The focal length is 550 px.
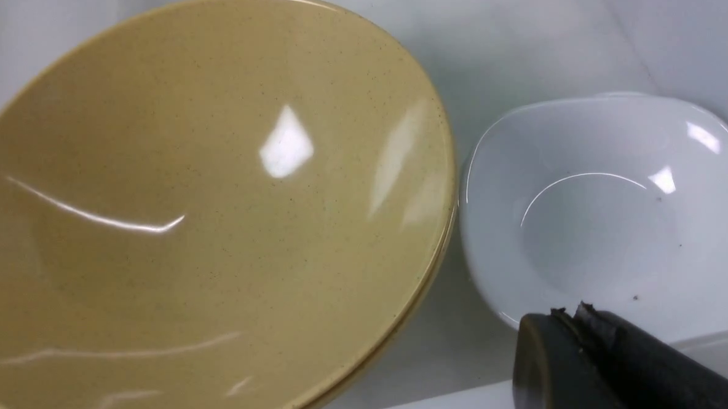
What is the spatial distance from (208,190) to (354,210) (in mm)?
90

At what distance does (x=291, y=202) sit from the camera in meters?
0.31

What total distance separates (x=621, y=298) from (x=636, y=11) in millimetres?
176

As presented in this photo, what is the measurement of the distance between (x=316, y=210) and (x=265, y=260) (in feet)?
0.13

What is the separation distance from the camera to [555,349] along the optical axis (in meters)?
0.10

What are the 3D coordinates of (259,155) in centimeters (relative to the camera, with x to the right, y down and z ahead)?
(-6.0, -2.8, 31.8)

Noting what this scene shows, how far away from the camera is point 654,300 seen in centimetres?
26.1

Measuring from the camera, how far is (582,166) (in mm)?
298

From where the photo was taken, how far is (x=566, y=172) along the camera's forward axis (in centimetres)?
29.9

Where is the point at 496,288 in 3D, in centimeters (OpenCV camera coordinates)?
(6.1, 3.9, 25.8)

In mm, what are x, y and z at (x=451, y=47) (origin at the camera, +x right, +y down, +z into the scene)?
(58, -104, 371)

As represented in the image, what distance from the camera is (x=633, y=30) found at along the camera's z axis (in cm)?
34.1

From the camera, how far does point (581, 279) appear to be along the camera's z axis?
0.28 m

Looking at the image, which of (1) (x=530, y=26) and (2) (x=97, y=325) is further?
(1) (x=530, y=26)

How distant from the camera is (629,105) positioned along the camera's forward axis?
0.29 metres

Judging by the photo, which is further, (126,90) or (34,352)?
(126,90)

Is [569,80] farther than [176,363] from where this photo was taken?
Yes

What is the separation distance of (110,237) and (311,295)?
0.11 meters

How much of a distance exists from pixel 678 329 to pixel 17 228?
30.6 centimetres

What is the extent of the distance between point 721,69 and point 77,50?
1.042 feet

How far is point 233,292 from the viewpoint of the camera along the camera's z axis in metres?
0.29
